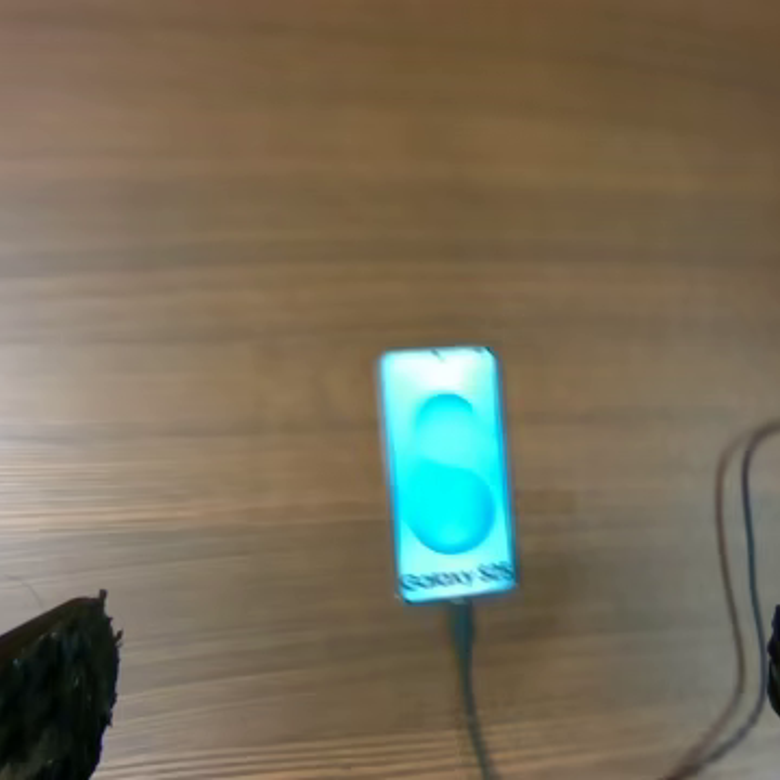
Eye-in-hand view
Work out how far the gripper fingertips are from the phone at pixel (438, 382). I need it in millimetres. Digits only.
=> 325
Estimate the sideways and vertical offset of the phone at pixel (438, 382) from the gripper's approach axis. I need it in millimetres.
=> left 11 and down 106
